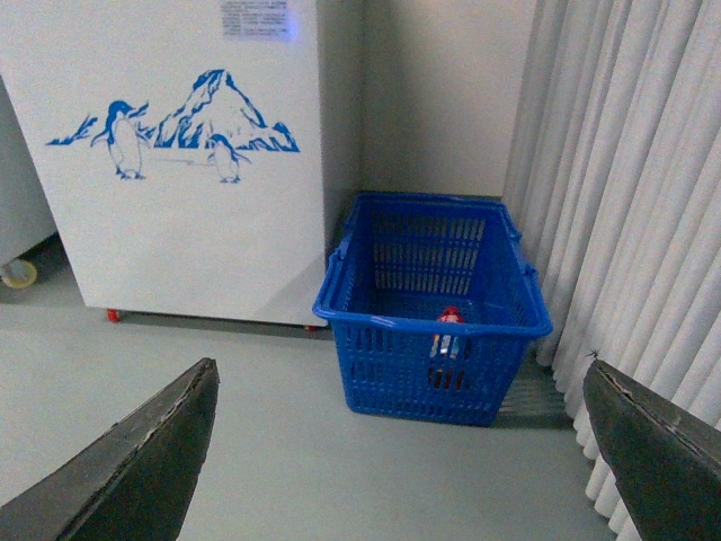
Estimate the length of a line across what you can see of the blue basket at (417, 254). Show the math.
Actual size ≈ 33.3 cm
Opposite edges: (318, 295), (549, 320)
Apparent size = sqrt((549 - 318)^2 + (320 - 295)^2) = 232 px
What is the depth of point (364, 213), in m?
0.949
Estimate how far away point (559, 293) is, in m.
0.780
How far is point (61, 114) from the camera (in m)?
0.717
